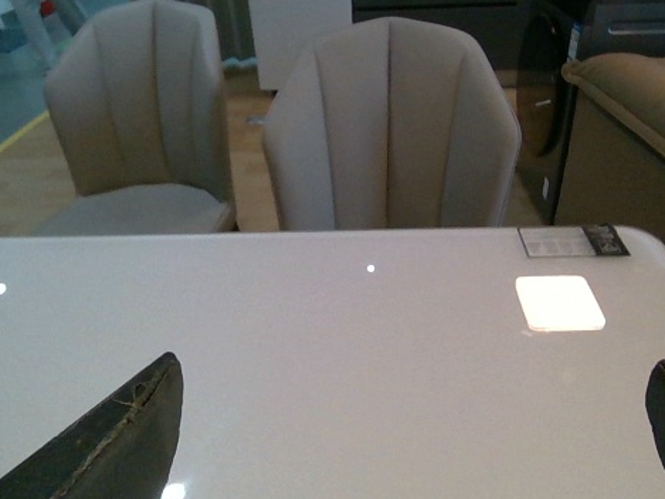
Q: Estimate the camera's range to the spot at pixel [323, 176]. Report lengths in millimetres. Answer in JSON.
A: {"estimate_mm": 1104}
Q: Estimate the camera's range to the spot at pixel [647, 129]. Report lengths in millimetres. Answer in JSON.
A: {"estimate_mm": 1318}
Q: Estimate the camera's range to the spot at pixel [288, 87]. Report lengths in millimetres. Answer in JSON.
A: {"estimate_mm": 1039}
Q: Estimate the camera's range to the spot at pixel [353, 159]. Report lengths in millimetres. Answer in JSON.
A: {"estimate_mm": 1072}
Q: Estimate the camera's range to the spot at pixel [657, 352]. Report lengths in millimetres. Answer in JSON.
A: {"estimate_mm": 600}
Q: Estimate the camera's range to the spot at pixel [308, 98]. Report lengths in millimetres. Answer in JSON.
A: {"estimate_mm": 1038}
